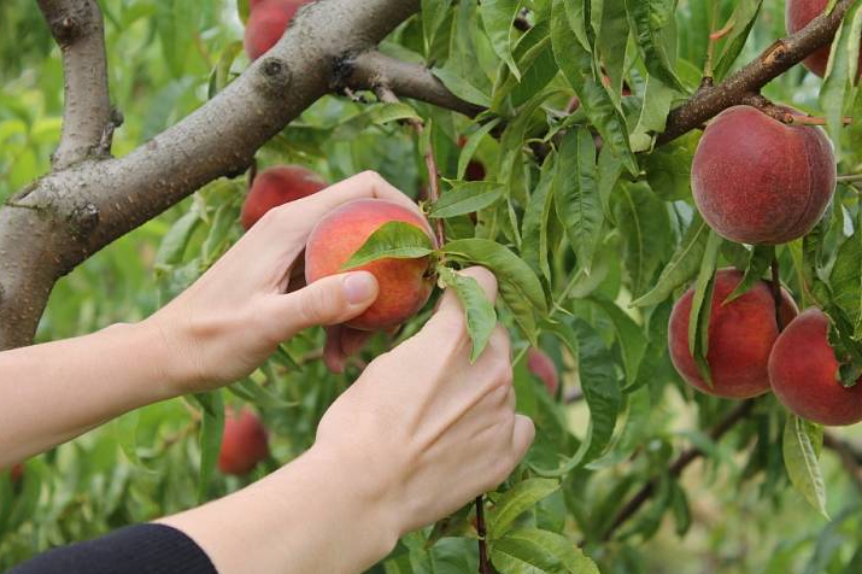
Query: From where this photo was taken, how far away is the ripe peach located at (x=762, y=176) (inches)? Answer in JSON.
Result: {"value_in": 36.7}
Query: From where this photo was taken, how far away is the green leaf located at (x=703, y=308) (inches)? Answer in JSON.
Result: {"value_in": 39.9}
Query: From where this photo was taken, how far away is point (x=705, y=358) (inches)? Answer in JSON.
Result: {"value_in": 40.8}
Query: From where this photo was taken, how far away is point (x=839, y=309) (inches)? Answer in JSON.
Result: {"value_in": 38.2}
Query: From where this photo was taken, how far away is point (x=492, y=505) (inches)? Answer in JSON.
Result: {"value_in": 39.5}
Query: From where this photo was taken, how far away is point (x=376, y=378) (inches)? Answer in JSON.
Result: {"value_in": 37.4}
